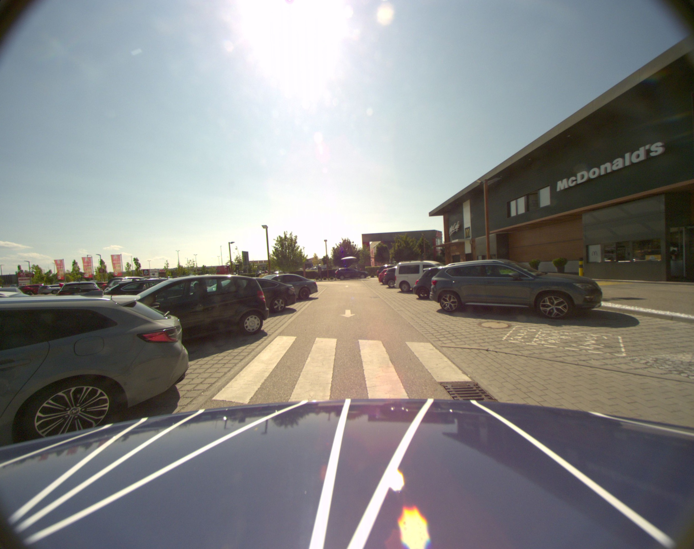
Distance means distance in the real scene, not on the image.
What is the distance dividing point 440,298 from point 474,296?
1.09 meters

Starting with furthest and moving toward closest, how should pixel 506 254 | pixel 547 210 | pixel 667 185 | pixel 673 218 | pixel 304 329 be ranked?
pixel 506 254, pixel 547 210, pixel 667 185, pixel 673 218, pixel 304 329

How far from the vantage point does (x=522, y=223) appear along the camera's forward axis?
2042 centimetres

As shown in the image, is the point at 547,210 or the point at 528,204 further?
the point at 528,204

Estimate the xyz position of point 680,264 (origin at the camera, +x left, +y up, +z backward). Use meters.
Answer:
(-14.69, 0.54, -10.77)

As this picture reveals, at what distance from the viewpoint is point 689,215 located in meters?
10.4

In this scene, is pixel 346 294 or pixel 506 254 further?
pixel 506 254

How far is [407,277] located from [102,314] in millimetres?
13336

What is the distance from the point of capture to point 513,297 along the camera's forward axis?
6.56m

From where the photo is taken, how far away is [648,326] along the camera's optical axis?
549 centimetres

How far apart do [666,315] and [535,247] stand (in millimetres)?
14580

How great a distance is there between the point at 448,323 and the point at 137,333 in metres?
7.16

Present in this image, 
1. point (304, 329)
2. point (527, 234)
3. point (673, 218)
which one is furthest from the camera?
point (527, 234)

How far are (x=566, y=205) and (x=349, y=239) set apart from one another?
29.5m

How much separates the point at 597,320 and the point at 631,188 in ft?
38.3

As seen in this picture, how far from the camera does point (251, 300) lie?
6.30 m

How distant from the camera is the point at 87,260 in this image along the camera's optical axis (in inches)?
1854

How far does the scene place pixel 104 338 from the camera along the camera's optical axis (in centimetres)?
260

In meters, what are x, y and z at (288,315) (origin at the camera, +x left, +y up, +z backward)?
(2.39, -1.50, -9.72)

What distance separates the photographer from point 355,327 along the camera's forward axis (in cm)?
734

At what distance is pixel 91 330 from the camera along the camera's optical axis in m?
2.56

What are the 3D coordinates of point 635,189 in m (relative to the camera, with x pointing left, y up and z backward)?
(-14.61, 4.44, -12.41)
